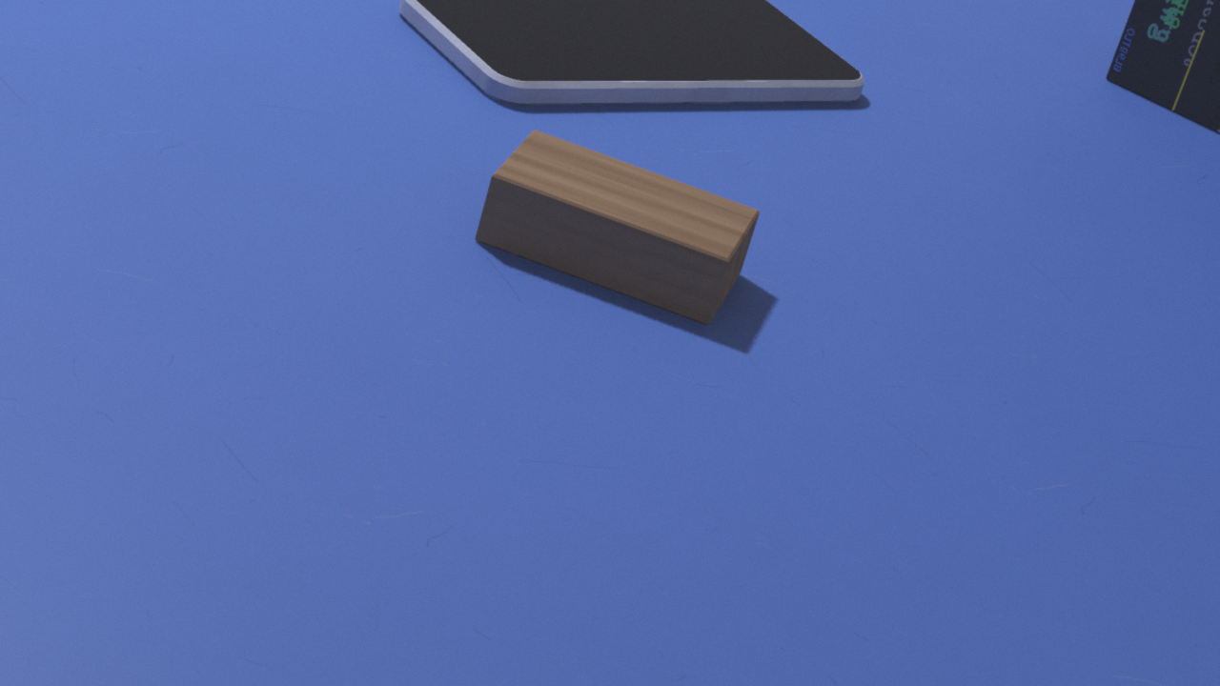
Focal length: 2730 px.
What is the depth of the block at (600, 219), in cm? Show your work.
Actual size ≈ 7.3 cm
Edges: (491, 180), (741, 270)
Size in the image = √((741 - 491)² + (270 - 180)²) = 266 px
Depth = focal length · actual size / size in the image = 2730 · 7.3 / 266 = 74.9 cm
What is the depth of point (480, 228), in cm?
73.7
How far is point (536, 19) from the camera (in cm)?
87.3
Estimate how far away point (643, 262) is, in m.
0.73
